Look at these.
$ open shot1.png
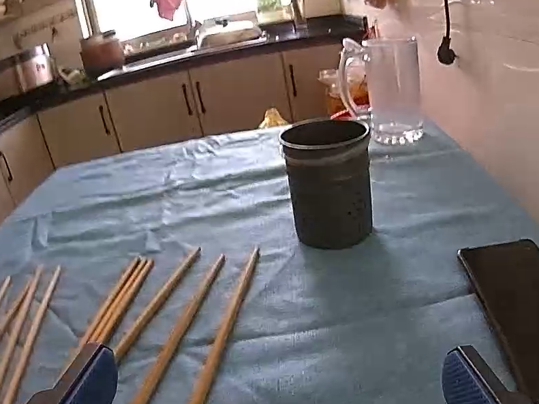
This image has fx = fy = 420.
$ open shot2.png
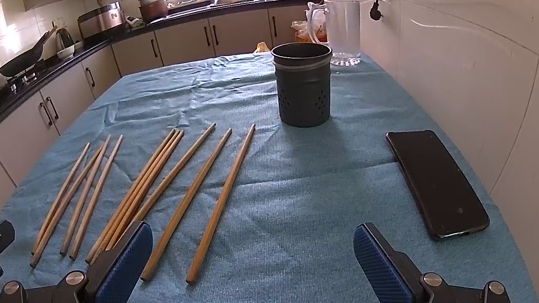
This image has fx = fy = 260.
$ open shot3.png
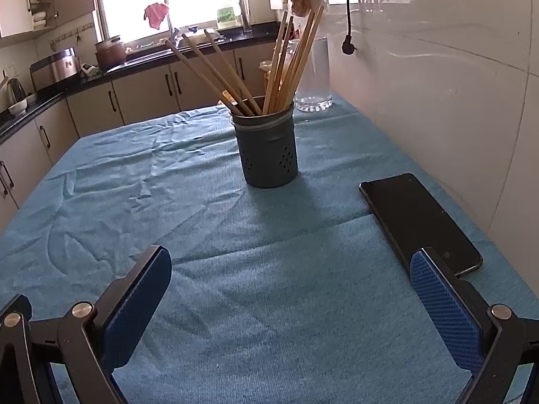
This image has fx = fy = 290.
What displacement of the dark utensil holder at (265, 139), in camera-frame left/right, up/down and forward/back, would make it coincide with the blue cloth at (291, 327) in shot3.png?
Right: 0.030m; down: 0.158m; back: 0.137m.
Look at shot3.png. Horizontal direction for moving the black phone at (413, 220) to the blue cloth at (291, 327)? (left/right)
Left.
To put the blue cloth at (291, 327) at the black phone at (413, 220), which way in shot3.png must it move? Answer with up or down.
Up.
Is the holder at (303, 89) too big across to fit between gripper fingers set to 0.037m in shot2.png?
Yes.
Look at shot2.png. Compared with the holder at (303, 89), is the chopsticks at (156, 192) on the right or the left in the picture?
Left.
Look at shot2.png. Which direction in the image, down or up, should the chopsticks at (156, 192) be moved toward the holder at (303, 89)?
Up.
